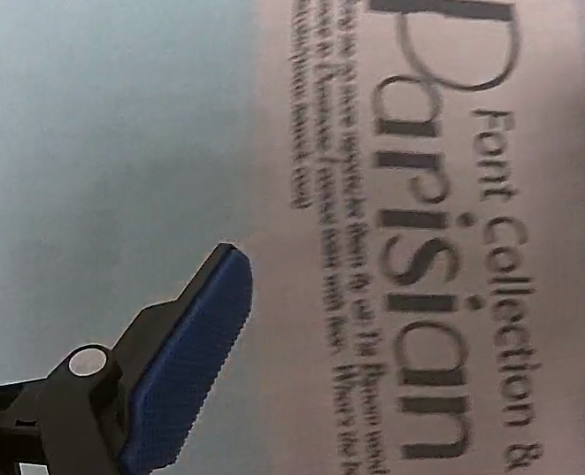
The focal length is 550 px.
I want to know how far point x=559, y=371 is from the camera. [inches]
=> 8.0
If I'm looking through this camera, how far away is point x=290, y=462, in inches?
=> 8.2
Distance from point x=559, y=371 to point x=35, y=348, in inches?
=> 8.8
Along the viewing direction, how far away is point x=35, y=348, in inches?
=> 8.9
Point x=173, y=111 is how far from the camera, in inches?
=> 9.0
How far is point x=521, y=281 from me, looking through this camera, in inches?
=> 8.2
